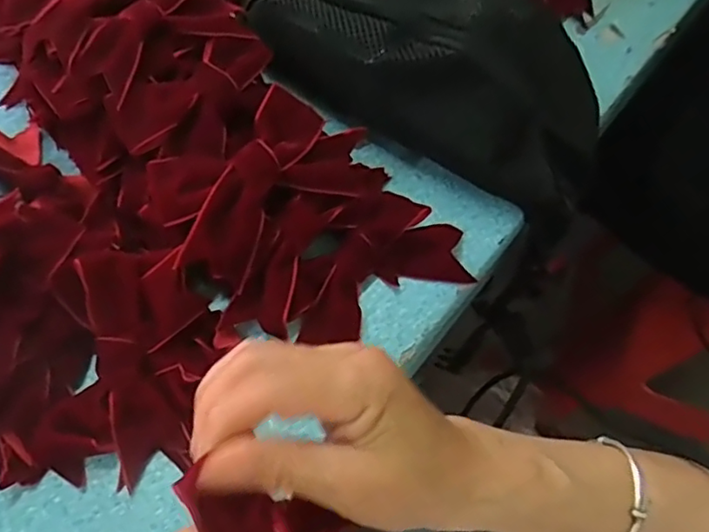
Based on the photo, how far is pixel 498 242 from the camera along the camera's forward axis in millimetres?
408

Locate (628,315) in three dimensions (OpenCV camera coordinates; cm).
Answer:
(35.6, 6.6, 79.4)

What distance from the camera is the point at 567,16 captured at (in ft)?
1.73

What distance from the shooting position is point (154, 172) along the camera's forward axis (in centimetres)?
33.2

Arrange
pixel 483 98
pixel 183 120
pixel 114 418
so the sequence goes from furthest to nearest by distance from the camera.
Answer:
pixel 483 98 > pixel 183 120 > pixel 114 418

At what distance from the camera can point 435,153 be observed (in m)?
0.41

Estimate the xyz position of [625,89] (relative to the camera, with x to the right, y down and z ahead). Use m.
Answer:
(0.214, -0.139, 0.490)

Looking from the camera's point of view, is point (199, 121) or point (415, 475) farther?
point (199, 121)

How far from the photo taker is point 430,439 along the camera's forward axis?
0.23 meters

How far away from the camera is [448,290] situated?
38.6 cm

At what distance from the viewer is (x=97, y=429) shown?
309mm

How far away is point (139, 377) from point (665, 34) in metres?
0.49

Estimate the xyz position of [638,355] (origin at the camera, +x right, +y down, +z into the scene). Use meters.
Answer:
(0.387, 0.124, 0.832)

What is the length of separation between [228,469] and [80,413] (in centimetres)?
14.8

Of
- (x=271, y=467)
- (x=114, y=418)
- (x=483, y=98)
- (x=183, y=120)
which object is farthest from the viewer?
(x=483, y=98)

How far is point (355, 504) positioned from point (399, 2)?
1.107ft

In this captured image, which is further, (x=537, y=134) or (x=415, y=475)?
(x=537, y=134)

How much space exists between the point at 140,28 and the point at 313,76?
129 mm

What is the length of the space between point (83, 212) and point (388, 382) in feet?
0.82

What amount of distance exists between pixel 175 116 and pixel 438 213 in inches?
7.32

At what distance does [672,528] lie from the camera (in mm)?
299

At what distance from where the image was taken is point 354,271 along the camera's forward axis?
1.219 feet
